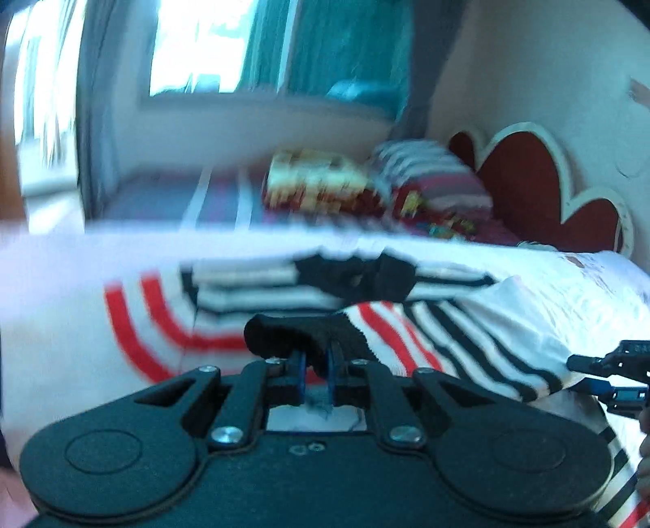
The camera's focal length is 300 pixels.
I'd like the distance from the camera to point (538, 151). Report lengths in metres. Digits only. 1.08
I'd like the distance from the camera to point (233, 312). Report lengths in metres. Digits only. 0.25
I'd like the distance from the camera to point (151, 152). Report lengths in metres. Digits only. 1.38
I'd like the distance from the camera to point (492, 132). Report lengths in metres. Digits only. 1.41
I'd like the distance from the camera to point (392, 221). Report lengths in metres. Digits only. 1.21
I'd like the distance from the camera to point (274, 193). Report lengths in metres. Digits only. 1.09
